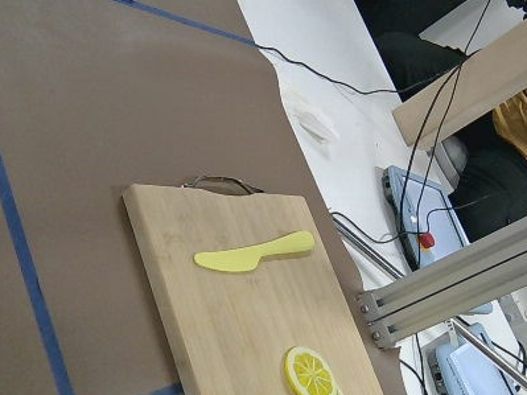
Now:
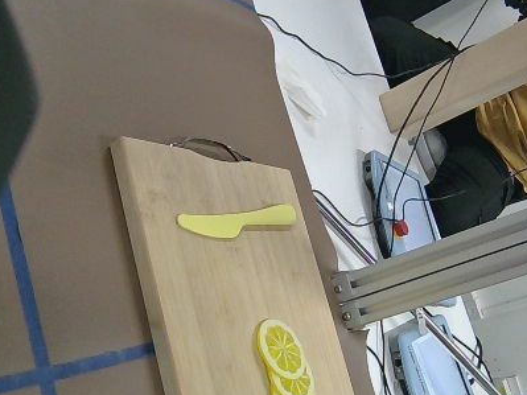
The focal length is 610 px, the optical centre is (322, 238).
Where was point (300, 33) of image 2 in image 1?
[305, 60]
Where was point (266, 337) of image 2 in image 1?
[294, 365]
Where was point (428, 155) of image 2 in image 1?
[449, 163]
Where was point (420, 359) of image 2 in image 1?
[461, 371]
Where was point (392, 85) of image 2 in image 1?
[404, 98]
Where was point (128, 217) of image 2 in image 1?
[146, 261]
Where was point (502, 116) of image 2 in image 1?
[520, 116]
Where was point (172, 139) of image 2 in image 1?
[182, 180]
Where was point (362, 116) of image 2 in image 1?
[376, 134]
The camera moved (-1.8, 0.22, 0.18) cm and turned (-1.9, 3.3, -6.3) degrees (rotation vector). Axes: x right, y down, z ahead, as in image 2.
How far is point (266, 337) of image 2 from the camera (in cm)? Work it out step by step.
Match in image 1: (294, 365)
Lens distortion: small
With the camera's turn undone = (294, 365) rotated by (1.9, -3.3, 6.3) degrees = (246, 339)
Shift in x = 246 - 266 = -20 px
Pixels from centre = 246 - 322 = -76 px
Depth = (focal length * move right - pixels from centre * move ahead) / shift = (610 * (-1.8) - (-76) * 0.18) / (-20) = (-1098 - (-13.68)) / (-20) = -1084.32 / (-20) = 54.2 cm
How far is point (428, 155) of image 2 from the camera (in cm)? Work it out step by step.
Match in image 1: (449, 163)
Lens distortion: small
With the camera's turn undone = (449, 163) rotated by (1.9, -3.3, 6.3) degrees = (422, 156)
Shift in x = 422 - 428 = -6 px, too small to triangulate
Depth ≈ 164.6 cm
